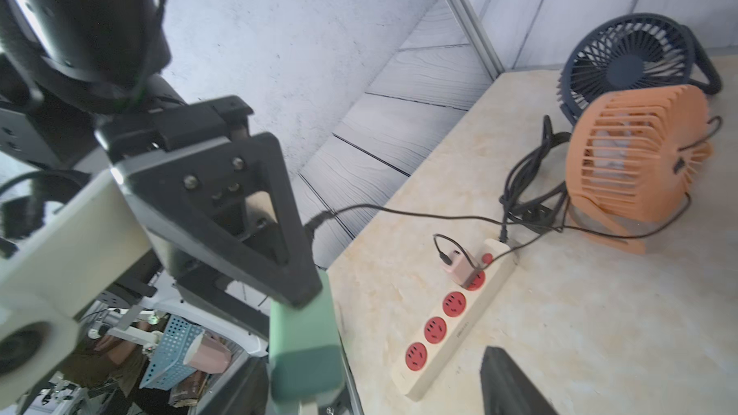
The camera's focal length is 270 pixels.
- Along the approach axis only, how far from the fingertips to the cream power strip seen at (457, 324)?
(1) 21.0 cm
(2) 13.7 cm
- (1)
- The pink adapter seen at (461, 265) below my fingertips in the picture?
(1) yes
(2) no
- (2)
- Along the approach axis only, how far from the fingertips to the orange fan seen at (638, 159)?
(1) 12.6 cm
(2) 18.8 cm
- (2)
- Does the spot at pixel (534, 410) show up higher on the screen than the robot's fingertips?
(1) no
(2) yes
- (1)
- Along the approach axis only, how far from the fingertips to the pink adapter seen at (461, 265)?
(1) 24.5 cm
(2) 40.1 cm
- (1)
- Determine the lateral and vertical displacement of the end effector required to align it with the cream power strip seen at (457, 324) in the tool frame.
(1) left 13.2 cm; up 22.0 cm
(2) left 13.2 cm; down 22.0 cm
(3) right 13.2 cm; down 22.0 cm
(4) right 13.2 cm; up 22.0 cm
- (3)
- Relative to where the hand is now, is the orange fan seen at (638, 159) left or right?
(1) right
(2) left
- (1)
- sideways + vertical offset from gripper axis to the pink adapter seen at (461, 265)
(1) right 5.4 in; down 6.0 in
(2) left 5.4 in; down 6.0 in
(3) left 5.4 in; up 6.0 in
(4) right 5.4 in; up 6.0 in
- (1)
